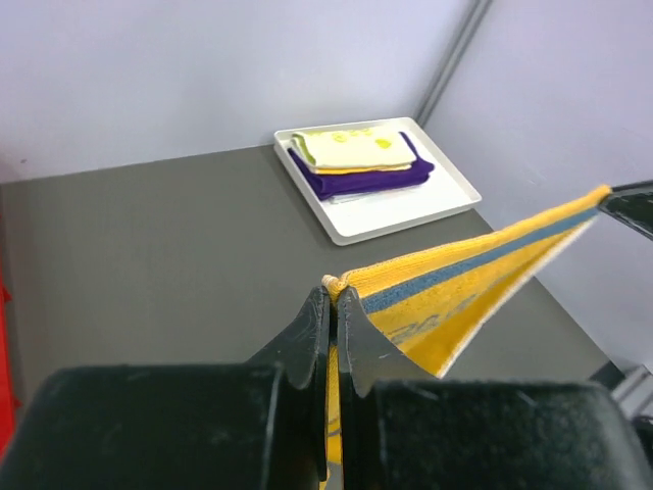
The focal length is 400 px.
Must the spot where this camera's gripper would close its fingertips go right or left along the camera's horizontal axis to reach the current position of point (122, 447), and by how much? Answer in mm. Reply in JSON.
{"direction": "left", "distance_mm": 17}

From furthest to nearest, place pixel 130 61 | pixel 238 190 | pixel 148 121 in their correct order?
1. pixel 238 190
2. pixel 148 121
3. pixel 130 61

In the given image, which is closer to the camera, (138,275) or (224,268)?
(138,275)

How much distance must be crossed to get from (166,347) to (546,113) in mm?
804

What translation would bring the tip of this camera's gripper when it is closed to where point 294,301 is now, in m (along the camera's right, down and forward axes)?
(-0.061, 0.070, 0.489)

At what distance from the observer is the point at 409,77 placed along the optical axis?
920mm

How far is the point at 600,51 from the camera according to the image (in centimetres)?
68.6

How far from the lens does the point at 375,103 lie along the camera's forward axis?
0.934 meters

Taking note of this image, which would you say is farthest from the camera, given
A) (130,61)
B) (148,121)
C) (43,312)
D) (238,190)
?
(238,190)

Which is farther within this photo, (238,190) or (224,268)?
(238,190)

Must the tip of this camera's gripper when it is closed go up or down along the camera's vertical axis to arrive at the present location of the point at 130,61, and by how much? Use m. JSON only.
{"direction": "up", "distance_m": 0.290}

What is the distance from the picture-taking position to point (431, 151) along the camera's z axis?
0.955 m

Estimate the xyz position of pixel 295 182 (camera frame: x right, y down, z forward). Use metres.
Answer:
(-0.073, -0.128, 0.807)

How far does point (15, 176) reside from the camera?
624mm

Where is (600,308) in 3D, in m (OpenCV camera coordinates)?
(0.542, 0.127, 0.795)

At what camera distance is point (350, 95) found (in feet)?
2.851

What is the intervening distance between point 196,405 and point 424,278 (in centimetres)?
15.8

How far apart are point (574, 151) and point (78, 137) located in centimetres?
88.2

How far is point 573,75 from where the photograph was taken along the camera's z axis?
2.392 feet

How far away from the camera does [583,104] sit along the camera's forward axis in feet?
2.390

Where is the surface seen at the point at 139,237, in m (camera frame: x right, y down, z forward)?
(-0.307, -0.013, 0.632)

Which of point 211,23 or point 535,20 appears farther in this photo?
point 535,20

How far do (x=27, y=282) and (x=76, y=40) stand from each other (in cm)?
33.3

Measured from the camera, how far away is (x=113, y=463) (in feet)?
0.097

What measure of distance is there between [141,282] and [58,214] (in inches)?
7.07

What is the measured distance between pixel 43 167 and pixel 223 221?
11.67 inches

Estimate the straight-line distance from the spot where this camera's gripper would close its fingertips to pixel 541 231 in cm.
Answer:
15.6
